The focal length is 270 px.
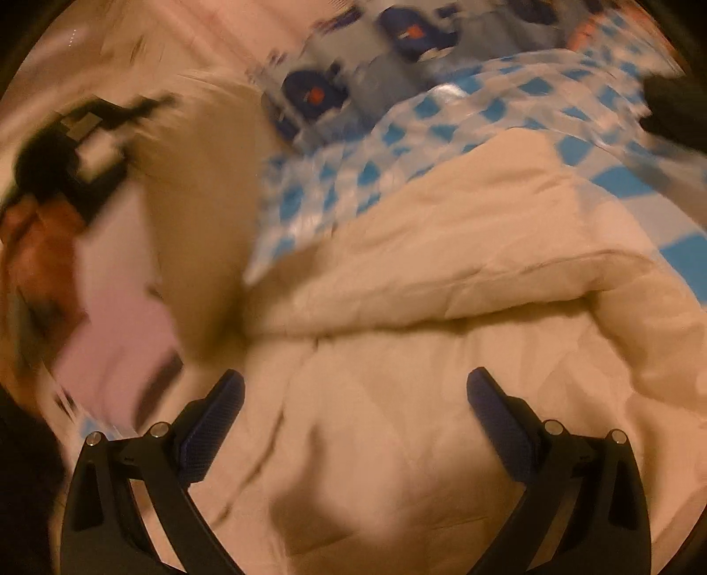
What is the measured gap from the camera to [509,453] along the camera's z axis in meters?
0.069

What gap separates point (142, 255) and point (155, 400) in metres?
0.718

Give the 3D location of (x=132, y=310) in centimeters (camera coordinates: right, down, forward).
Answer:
(-59.9, 3.2, 55.5)

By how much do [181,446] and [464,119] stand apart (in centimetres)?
58.7

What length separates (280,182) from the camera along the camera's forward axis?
682 millimetres

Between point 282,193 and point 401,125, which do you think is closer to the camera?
point 401,125

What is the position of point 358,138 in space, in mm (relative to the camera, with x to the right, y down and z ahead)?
(9, -414, 625)

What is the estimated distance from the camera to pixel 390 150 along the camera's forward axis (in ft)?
1.690

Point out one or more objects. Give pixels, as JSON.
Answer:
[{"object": "raised sleeve", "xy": [199, 199]}, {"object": "large cream jacket", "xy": [420, 274]}]

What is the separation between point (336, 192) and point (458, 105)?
1.115 feet

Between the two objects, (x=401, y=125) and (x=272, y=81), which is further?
(x=272, y=81)

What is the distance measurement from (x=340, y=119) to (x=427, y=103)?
0.434 m

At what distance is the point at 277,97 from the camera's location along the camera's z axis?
0.728 m

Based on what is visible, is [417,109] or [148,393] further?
[417,109]

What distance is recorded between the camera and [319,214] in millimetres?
596

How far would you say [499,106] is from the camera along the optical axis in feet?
1.183

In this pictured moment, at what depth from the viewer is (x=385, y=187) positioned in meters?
0.486

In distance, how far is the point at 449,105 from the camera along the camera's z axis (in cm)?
44.2
